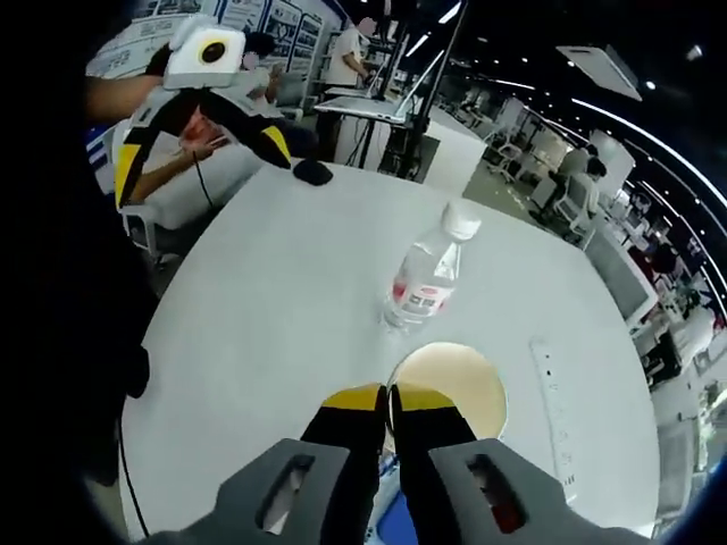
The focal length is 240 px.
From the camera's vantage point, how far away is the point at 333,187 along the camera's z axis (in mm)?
502

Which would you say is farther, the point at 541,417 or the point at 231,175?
the point at 231,175

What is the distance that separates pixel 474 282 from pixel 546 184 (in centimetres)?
380.8

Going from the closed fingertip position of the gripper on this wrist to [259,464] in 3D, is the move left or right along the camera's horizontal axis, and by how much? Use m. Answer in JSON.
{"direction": "left", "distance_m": 0.046}

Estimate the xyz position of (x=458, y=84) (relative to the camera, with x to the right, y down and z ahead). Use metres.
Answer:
(1.561, -3.990, 3.626)

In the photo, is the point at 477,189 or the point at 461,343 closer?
the point at 461,343

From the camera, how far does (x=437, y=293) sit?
22.0 cm

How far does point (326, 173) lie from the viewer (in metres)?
0.506

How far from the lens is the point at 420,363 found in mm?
137

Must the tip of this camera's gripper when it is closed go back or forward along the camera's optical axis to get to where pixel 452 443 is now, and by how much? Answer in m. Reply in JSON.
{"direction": "back", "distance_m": 0.064}

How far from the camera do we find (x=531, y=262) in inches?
20.90

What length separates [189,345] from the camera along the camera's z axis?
0.210m

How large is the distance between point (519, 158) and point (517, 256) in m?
4.489

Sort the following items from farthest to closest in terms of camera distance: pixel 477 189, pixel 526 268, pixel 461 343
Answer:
pixel 477 189
pixel 526 268
pixel 461 343

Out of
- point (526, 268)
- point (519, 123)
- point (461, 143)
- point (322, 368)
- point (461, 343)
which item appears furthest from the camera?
point (519, 123)

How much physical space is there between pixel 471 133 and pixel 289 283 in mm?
2365

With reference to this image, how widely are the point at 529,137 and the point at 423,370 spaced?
17.332 ft

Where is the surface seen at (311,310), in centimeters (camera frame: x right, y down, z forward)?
(-9.0, 4.3, 29.5)

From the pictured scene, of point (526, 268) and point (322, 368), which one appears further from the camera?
point (526, 268)

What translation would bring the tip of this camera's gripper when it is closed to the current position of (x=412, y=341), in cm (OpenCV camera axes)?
(2.8, 2.9, 17.6)

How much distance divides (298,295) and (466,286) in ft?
0.900

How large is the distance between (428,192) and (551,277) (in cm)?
40.2

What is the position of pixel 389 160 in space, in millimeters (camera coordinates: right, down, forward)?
(55, -1068, 2034)

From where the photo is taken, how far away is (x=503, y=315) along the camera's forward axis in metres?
0.381

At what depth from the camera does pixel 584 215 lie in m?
1.760

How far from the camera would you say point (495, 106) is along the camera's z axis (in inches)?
150.80

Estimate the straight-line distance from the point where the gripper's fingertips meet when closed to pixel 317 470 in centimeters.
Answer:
8.4
